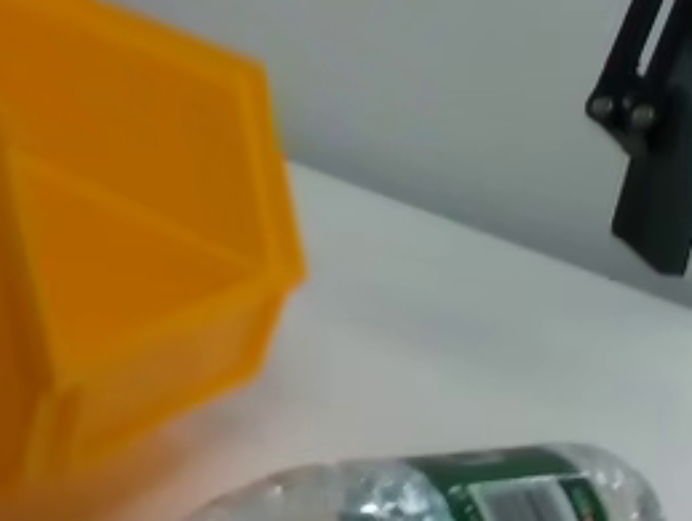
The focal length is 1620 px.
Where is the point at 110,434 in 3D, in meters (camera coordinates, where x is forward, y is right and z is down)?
(0.445, -0.063, 0.046)

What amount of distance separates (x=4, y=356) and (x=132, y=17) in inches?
6.05

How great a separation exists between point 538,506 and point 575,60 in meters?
0.443

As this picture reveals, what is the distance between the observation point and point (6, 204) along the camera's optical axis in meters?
0.401

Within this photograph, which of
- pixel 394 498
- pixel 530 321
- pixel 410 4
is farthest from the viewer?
pixel 410 4

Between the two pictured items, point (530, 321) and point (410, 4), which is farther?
point (410, 4)

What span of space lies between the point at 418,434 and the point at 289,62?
0.343 m

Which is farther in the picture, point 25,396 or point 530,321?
point 530,321

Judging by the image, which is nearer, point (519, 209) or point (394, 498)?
point (394, 498)

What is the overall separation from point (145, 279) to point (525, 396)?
183 millimetres

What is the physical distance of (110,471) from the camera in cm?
50.0

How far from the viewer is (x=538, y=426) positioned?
0.621 meters

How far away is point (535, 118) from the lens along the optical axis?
843mm

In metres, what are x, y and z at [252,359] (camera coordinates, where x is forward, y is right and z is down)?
(0.517, -0.029, 0.031)

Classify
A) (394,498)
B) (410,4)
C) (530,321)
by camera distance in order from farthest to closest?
(410,4), (530,321), (394,498)

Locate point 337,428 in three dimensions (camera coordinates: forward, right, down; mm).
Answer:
(570, -3, 58)

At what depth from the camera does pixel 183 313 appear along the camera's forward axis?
46.0 cm

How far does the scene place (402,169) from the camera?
2.860 ft

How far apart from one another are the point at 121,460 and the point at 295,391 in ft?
0.317

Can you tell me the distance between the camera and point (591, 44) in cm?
82.5

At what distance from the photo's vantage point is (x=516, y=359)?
2.236 ft

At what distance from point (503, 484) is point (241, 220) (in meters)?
0.139

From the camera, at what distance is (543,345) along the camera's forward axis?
2.311ft
